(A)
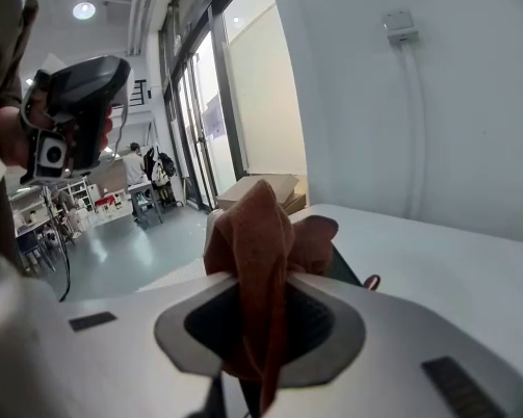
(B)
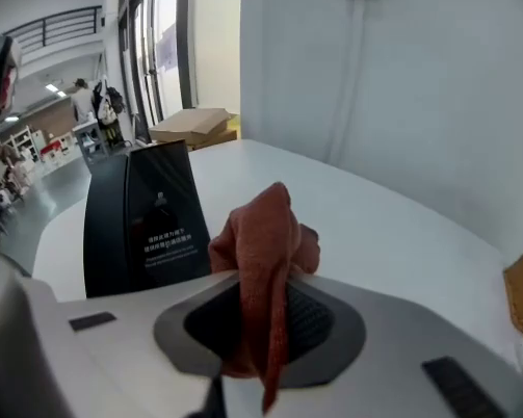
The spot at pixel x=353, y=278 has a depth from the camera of 16.9 cm.
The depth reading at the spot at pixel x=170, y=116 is 52.7 cm.
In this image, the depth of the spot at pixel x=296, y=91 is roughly 38.0 cm.
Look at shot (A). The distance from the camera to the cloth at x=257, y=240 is 10.2 cm.
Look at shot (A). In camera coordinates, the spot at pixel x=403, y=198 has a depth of 36.8 cm.
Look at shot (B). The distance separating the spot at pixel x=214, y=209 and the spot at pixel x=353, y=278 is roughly 22.1 cm.
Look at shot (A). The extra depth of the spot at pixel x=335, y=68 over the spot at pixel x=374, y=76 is 5.9 cm.
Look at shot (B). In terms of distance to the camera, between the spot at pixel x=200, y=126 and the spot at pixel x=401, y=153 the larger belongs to the spot at pixel x=200, y=126.
